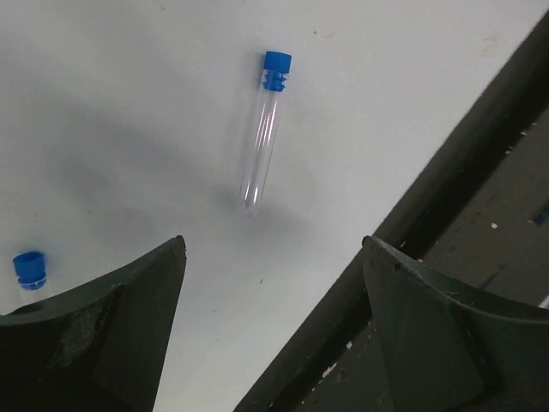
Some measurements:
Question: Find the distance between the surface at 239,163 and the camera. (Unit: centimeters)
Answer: It's about 18.2 cm away.

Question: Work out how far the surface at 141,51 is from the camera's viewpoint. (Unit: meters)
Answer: Looks like 0.155 m.

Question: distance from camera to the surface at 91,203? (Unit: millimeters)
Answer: 174 mm, roughly.

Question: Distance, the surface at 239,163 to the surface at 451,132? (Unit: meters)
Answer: They're about 0.131 m apart.

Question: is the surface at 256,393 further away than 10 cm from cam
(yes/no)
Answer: yes

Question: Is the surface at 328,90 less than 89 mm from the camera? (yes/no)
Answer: no

